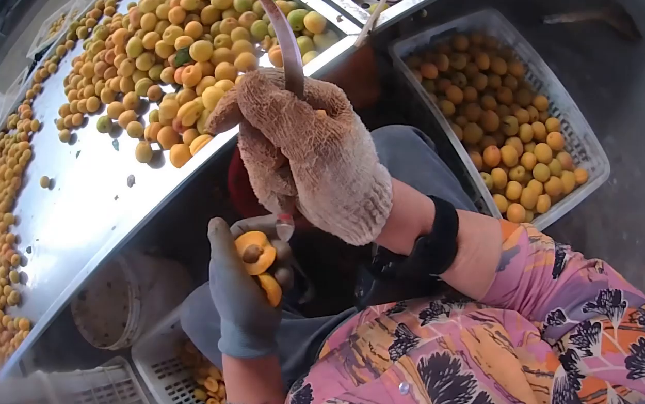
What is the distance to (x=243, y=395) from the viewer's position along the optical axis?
10.58 inches

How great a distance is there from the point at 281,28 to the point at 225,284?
21.3 cm

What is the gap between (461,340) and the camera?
207 mm

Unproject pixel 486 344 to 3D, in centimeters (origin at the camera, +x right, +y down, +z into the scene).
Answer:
(11.7, 9.8, 18.5)

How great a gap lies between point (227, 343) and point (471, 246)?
0.23m

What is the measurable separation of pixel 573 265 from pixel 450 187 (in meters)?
0.26

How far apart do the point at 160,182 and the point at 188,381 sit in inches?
22.14

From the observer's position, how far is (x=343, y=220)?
0.20 metres

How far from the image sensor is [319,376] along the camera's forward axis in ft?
0.88

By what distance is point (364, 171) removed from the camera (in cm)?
18.6

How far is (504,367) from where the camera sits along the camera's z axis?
159 millimetres

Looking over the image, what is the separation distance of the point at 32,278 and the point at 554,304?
45.54 inches

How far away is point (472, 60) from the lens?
0.68 m

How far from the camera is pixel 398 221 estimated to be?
203 mm

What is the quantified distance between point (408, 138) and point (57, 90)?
118.4 cm

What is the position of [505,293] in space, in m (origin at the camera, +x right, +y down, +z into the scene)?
(0.143, 0.070, 0.210)

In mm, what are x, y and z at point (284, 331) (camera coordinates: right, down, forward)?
(-56, 196, 453)

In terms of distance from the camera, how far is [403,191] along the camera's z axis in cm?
21.0
